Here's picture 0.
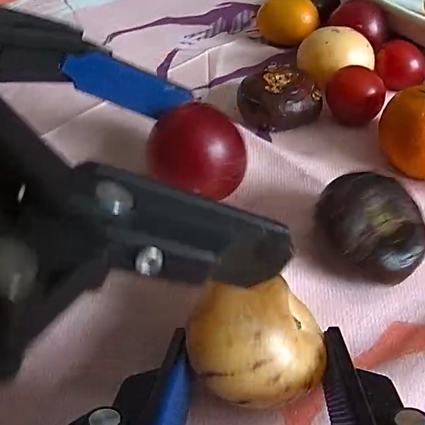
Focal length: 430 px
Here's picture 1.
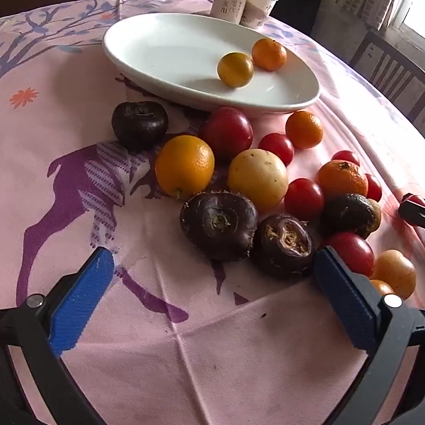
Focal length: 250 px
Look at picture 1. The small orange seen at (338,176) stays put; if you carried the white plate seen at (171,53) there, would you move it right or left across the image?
Right.
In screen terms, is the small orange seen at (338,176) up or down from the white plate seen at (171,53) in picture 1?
Down.
